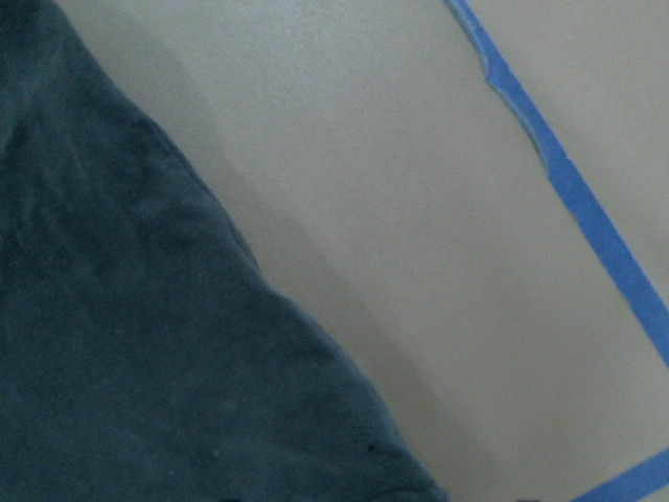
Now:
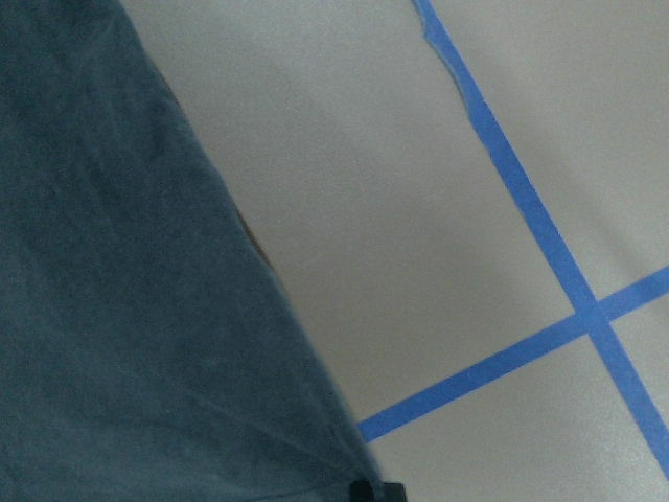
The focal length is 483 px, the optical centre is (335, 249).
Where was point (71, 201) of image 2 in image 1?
[41, 294]
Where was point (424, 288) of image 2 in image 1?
[503, 398]
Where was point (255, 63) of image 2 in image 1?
[275, 115]
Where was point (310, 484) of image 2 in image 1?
out of view
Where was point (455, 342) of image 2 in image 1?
[547, 470]
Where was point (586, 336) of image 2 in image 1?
out of view
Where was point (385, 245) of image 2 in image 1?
[448, 342]
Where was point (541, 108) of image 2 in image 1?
[641, 164]
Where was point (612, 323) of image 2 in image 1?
out of view
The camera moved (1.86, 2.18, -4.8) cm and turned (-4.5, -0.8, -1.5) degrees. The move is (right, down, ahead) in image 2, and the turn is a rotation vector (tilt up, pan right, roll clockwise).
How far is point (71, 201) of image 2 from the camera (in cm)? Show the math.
Match in image 1: (41, 294)
Lens distortion: small
Without the rotation = (41, 294) rotated by (4.5, 0.8, 1.5) degrees = (51, 248)
Parallax in y = 248 - 201 = 47 px
Pixels from centre = 248 - 249 = -1 px
Depth = (focal length · move down - pixels from centre · move ahead) / parallax = (483 · 2.18 - (-1) · (-4.8)) / 47 = (1052.94 - 4.8) / 47 = 1048.14 / 47 = 22.3 cm
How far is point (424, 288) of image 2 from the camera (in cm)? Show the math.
Match in image 1: (503, 398)
Lens distortion: small
Without the rotation = (503, 398) rotated by (4.5, 0.8, 1.5) degrees = (504, 362)
Parallax in x = 504 - 424 = 80 px
Pixels from centre = 504 - 335 = 169 px
Depth = (focal length · move right - pixels from centre · move ahead) / parallax = (483 · 1.86 - 169 · (-4.8)) / 80 = (898.38 - (-811.2)) / 80 = 1709.58 / 80 = 21.4 cm
